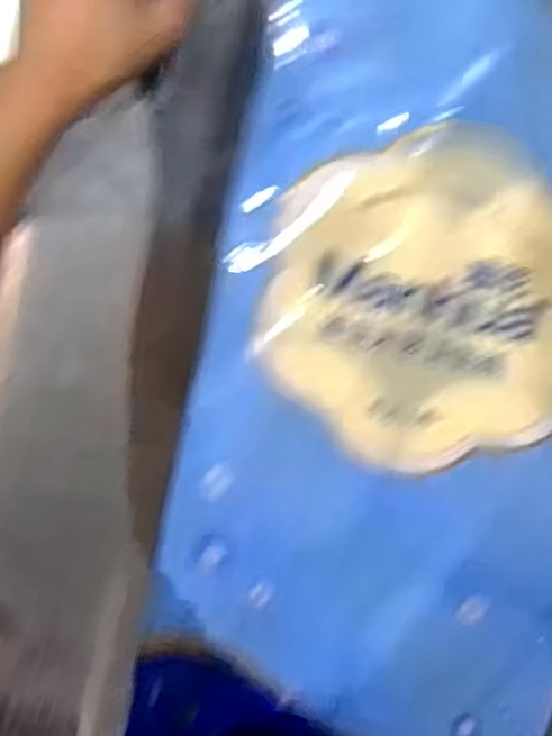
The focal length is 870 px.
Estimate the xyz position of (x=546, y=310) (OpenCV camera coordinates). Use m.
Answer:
(0.128, -0.028, 0.404)

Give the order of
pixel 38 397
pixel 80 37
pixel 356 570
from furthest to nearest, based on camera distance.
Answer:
pixel 38 397 > pixel 356 570 > pixel 80 37

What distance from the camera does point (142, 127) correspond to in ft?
1.72

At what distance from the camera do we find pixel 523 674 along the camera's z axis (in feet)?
1.45

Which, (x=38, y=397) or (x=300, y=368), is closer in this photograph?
(x=300, y=368)

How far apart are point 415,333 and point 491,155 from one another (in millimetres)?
91

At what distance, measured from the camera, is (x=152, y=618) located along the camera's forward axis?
0.47 m

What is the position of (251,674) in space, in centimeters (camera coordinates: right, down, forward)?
(-1.1, 15.4, 46.6)

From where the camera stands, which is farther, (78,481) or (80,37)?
(78,481)

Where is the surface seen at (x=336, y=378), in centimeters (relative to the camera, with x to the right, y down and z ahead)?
(3.0, 0.4, 42.5)

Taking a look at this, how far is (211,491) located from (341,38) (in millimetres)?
230

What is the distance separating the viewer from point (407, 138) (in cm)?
39.9

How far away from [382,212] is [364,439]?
0.11 meters

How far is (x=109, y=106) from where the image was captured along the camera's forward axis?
0.52 meters

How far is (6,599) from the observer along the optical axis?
1.964 ft

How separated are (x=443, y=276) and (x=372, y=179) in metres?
0.06

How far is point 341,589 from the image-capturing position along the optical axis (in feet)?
1.47

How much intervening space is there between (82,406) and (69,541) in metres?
0.09

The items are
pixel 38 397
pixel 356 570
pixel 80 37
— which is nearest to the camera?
pixel 80 37

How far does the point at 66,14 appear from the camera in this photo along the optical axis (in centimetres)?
39.6

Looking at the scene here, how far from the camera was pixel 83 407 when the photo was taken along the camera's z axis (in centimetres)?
57.3

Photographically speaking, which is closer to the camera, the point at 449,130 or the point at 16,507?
the point at 449,130

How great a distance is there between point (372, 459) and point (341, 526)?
0.04 m
